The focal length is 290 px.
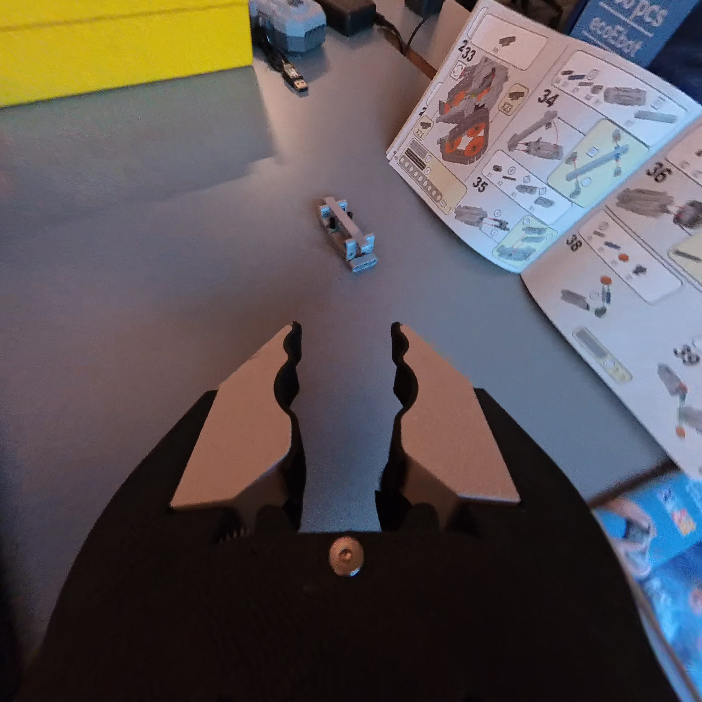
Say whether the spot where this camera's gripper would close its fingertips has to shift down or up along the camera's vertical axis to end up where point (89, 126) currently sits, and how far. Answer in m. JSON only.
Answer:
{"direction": "up", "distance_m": 0.196}

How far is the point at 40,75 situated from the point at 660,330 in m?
0.537

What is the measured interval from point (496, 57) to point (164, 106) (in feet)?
1.008

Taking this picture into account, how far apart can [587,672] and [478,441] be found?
0.041m

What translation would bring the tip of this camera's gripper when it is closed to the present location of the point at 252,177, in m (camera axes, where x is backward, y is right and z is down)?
(-0.117, -0.089, -0.147)

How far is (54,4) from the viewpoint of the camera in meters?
0.236

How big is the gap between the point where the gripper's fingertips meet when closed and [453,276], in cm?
13.8

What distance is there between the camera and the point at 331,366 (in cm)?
20.6

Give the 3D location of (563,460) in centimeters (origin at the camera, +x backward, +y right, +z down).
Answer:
(-19.5, 14.0, 7.2)

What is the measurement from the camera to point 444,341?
8.75 inches

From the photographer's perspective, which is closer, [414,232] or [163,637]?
[163,637]

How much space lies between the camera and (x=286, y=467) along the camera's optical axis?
71 millimetres

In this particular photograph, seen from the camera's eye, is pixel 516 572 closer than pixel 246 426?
Yes

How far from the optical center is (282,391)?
97 mm

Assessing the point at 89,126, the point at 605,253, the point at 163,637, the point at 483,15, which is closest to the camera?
the point at 163,637

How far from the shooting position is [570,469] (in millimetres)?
193

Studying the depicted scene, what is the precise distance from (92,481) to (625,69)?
0.379 metres

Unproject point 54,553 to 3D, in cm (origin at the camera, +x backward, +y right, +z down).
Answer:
(-15.1, -15.2, 10.4)

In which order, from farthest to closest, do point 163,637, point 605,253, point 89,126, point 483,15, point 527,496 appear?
point 89,126 > point 483,15 > point 605,253 > point 527,496 > point 163,637

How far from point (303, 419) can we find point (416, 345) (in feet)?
0.344

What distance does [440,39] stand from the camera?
407mm

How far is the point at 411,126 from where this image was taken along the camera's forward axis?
28.0 centimetres

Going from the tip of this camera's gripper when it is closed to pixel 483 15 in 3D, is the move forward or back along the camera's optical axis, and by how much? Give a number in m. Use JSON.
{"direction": "forward", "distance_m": 0.076}

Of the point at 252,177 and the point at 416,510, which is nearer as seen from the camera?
the point at 416,510

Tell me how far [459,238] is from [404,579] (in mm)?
273

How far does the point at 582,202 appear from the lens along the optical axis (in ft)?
0.664

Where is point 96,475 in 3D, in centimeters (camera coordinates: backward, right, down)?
(-16.7, -14.4, 7.0)
